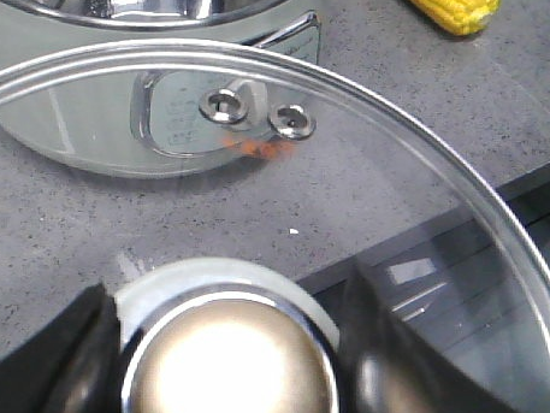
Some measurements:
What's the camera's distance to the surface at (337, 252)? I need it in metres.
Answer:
0.387m.
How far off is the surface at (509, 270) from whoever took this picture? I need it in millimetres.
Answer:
199mm.
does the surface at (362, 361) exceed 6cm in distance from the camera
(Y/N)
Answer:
Y.
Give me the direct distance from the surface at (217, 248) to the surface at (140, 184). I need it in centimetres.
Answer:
7.1cm.
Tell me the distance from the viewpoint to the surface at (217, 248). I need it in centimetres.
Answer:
37.2cm.
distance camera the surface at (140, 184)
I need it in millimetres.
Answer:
391mm.
